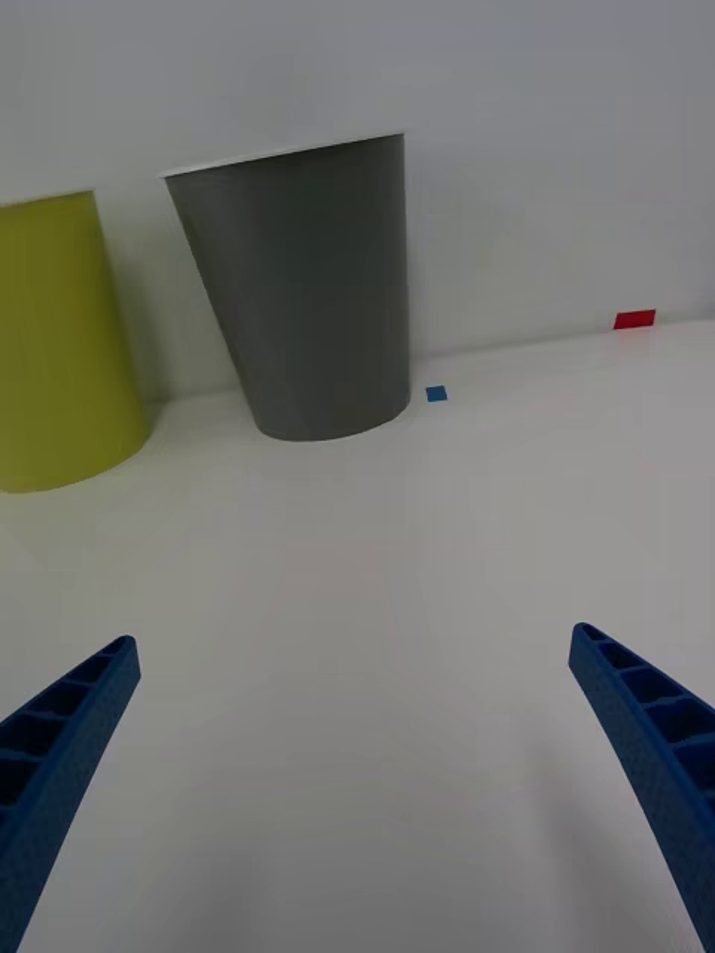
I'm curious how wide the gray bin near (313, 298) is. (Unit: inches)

6.6 in.

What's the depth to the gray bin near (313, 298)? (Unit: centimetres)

45.8 cm.

